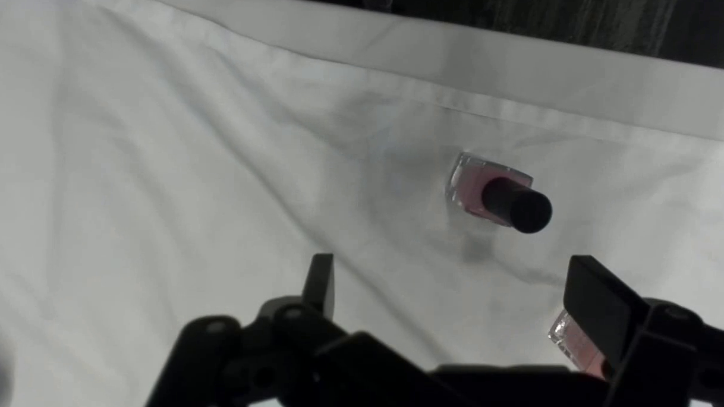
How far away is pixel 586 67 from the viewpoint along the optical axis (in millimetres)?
240

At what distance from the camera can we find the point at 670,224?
259 mm

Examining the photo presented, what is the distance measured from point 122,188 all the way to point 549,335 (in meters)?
0.27

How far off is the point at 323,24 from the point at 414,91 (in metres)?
0.06

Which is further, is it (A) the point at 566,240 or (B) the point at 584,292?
(A) the point at 566,240

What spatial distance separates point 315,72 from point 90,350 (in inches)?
8.30

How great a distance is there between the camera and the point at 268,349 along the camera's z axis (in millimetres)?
111

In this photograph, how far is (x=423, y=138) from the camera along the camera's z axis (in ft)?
0.80

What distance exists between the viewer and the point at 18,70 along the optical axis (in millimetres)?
229

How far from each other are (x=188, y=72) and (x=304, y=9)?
6.9cm

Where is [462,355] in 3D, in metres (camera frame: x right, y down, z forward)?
(0.064, 0.096, 0.274)

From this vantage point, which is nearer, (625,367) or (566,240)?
(625,367)

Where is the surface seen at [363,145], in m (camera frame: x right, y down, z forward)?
(0.001, -0.032, 0.244)

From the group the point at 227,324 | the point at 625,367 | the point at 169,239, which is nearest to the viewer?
the point at 625,367

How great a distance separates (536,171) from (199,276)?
0.20 m

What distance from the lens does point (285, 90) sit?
237 mm

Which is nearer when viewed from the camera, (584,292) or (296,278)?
(584,292)

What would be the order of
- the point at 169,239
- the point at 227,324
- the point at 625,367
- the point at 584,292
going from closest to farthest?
1. the point at 625,367
2. the point at 227,324
3. the point at 584,292
4. the point at 169,239

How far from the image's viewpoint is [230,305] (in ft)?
0.85

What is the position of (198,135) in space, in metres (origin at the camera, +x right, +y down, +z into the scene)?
(-0.089, -0.037, 0.239)

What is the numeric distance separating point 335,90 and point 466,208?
0.10m

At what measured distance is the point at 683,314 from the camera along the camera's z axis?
11.3cm

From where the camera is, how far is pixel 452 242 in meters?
0.26
